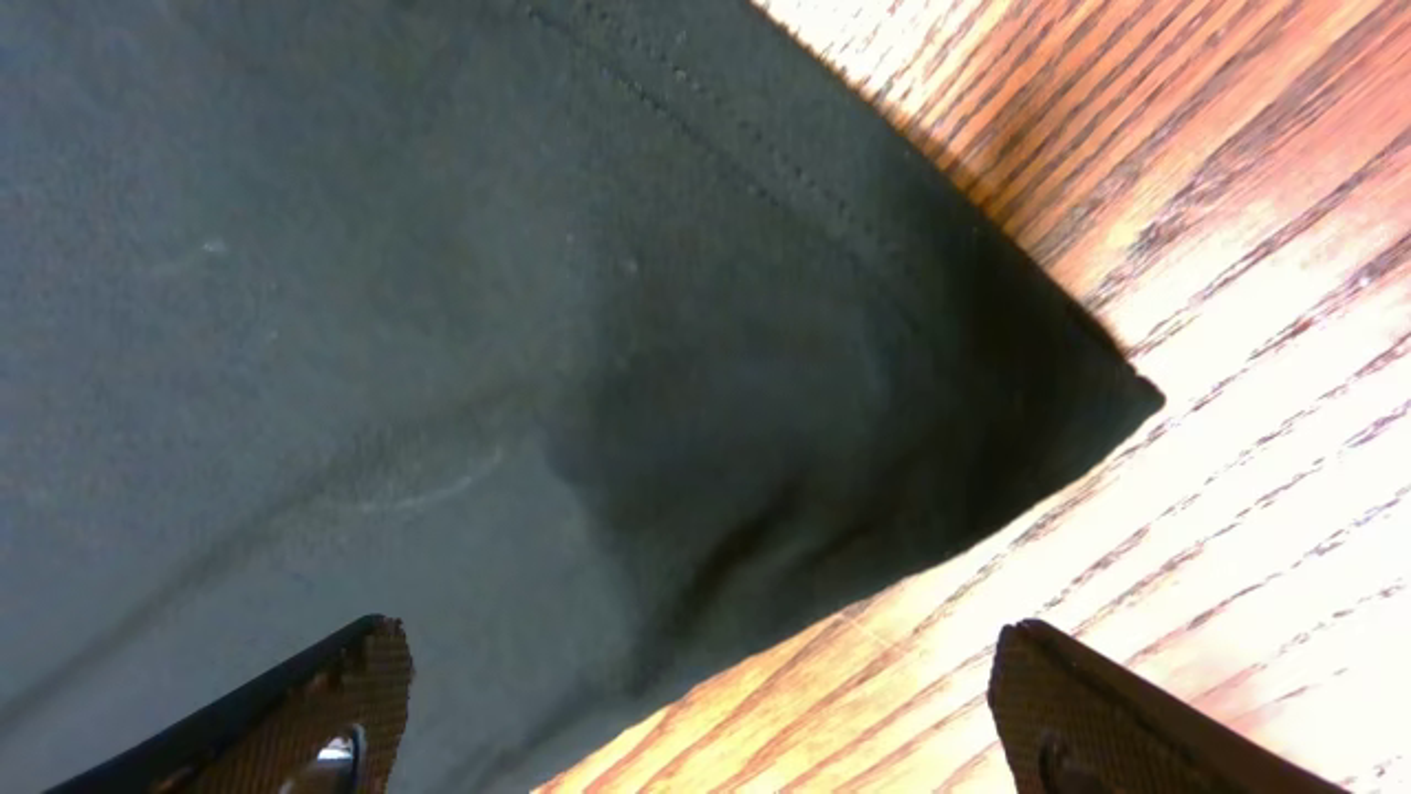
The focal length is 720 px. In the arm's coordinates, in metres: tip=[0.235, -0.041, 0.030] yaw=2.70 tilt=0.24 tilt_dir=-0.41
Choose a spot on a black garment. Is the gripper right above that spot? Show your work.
Black garment: at (532, 349)
Going straight down, the gripper lands at: (751, 499)
Error right in the image ≈ -0.041 m
Error up in the image ≈ 0.025 m
Image right, in the arm's axes = (cos(yaw), sin(yaw)) = (cos(2.70), sin(2.70)) = (-0.904, 0.427)
Image up, in the arm's axes = (-sin(yaw), cos(yaw)) = (-0.427, -0.904)
Move = error right × image right + error up × image up = -0.041 × (-0.904, 0.427) + 0.025 × (-0.427, -0.904) = (0.026, -0.040) m
Goal = tip + move = (0.235, -0.041) + (0.026, -0.040) = (0.261, -0.081) m
Length of the move = √(0.026² + (-0.040)²) = 0.048 m
Lined up (within 0.02 m)? 0.048 ≥ 0.02, so no
